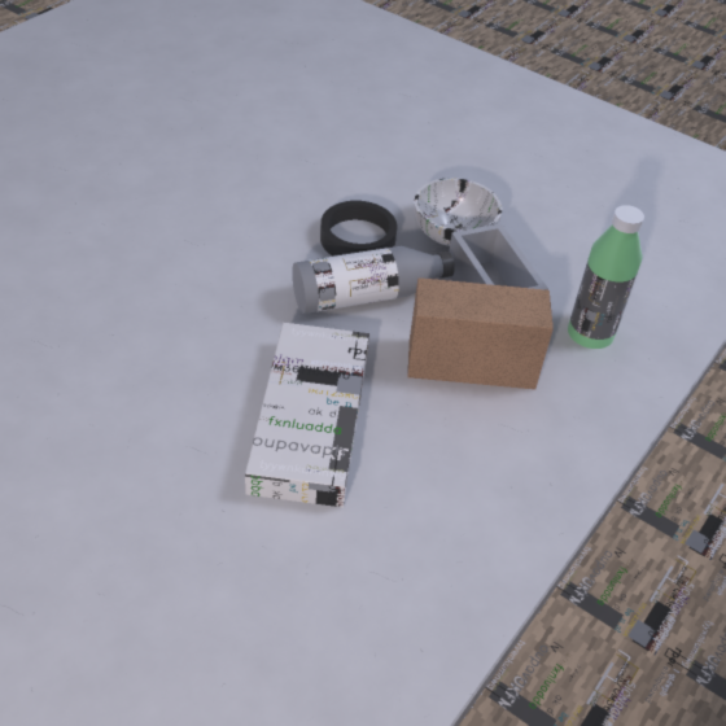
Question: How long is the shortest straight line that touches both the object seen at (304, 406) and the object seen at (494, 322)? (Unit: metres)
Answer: 0.045

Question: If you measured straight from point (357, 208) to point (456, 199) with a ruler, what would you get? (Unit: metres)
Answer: 0.129

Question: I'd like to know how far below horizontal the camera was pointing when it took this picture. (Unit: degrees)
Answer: 46

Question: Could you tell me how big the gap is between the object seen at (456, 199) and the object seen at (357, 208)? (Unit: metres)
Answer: 0.024

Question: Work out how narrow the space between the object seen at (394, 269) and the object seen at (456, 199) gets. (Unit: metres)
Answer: 0.026

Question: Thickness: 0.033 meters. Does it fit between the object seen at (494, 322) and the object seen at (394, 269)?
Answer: Yep.

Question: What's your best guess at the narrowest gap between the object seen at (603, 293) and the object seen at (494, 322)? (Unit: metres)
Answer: 0.053

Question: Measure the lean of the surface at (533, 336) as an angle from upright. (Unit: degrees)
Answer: 0

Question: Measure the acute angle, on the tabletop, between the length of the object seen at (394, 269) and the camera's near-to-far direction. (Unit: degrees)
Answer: 68

